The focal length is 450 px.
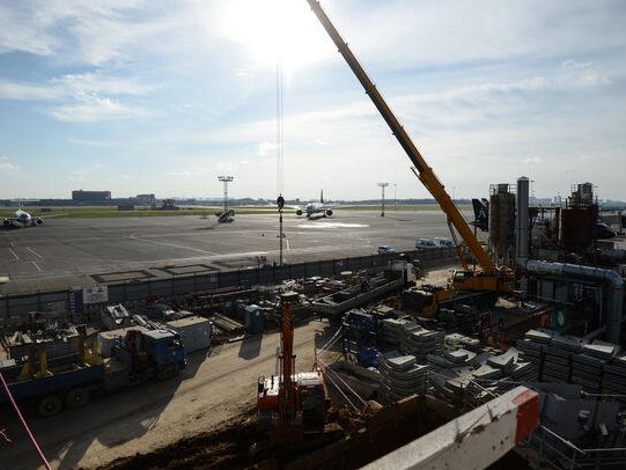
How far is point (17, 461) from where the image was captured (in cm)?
1480

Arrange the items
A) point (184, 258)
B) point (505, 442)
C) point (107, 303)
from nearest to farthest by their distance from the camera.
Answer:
point (505, 442), point (107, 303), point (184, 258)

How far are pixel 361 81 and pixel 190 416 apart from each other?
69.0 ft

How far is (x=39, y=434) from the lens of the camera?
644 inches

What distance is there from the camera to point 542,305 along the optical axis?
2713 cm

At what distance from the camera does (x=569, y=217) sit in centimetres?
3381

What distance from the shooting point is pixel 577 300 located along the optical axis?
27.4 metres

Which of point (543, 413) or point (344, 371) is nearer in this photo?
point (543, 413)

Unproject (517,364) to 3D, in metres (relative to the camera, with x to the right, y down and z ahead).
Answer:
(7.22, 4.55, 15.17)

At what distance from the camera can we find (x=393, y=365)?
1561cm

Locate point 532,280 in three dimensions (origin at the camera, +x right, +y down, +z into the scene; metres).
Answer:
(14.83, 3.10, 28.92)

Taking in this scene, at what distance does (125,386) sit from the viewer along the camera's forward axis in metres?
19.6

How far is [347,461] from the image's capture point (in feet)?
45.2

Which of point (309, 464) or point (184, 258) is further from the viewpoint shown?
point (184, 258)

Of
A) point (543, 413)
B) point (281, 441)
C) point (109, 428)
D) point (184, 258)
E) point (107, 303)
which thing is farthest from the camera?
point (184, 258)

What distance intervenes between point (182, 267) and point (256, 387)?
28665 millimetres

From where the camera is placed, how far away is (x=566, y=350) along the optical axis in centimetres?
1599

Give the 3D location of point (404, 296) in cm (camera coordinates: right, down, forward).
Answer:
(561, 379, 2694)

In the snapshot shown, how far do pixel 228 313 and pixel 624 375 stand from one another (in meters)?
22.8

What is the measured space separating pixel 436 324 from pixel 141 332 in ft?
49.7

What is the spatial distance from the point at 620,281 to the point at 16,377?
2791 centimetres

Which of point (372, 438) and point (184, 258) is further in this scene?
point (184, 258)

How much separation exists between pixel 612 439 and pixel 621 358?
4150mm
